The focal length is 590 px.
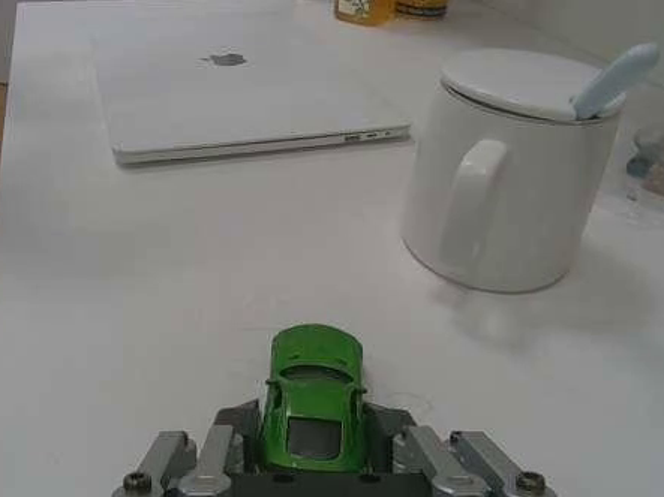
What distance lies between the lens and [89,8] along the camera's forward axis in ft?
2.12

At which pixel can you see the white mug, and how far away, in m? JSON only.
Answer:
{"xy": [507, 174], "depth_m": 0.259}

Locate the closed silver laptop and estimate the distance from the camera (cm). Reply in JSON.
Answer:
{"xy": [246, 98], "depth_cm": 44.0}

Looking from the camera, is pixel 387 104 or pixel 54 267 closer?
pixel 54 267

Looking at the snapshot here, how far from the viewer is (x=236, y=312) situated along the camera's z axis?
26.5 cm

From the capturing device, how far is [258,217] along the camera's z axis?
13.05 inches

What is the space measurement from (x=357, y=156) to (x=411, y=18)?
0.36 meters

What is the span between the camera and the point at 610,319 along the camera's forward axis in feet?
0.94

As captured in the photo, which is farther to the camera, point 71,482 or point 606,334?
point 606,334

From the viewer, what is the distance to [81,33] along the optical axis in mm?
573

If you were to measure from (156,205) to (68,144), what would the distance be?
0.337ft

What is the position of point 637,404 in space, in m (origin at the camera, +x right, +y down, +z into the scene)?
(0.124, 0.064, 0.244)

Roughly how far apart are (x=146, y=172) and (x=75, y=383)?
0.564 ft

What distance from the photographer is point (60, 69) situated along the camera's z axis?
1.608 feet

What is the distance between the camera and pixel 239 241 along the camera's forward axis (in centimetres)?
31.0

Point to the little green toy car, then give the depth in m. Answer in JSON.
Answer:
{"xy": [317, 388], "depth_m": 0.202}

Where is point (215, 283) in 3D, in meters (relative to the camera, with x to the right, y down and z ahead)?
(-0.057, 0.017, 0.280)

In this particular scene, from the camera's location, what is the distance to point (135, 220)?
1.041 feet

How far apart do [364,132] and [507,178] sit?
6.68 inches

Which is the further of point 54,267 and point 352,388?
point 54,267
